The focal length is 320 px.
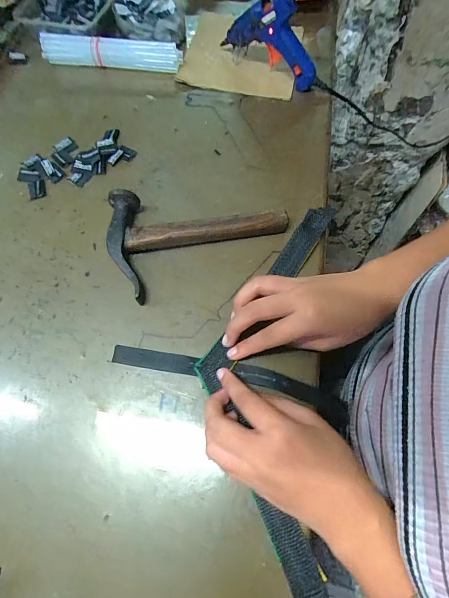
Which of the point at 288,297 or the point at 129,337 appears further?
the point at 129,337

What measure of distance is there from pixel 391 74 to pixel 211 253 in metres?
0.365

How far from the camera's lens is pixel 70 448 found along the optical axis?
0.904 ft

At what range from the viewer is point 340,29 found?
48.8 centimetres

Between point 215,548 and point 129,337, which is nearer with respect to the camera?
point 215,548

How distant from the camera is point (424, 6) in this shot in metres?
0.372

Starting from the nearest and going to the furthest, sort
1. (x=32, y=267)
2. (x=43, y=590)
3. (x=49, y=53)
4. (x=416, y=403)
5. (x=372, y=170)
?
1. (x=416, y=403)
2. (x=43, y=590)
3. (x=32, y=267)
4. (x=49, y=53)
5. (x=372, y=170)

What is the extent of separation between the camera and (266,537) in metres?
0.243

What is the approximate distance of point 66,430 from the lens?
28.1 centimetres

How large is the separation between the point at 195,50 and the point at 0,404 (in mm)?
517

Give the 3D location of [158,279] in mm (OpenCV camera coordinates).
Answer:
(-68, -20, 333)

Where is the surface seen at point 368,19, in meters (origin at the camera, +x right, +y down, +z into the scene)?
(0.194, -0.377, 0.440)

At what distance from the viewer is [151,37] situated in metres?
0.460

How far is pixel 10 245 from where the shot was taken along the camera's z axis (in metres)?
0.354

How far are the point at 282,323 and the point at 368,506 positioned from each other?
13.8 centimetres

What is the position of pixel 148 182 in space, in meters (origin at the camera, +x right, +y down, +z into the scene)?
(-0.090, -0.138, 0.387)

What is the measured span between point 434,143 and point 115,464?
620 mm

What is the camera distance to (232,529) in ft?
0.812

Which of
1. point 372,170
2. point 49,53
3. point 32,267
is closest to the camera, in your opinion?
point 32,267

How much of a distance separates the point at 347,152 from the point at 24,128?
1.631 ft

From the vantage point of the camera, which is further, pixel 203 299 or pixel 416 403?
pixel 203 299

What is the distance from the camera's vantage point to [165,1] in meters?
0.490

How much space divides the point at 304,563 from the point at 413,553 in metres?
0.099
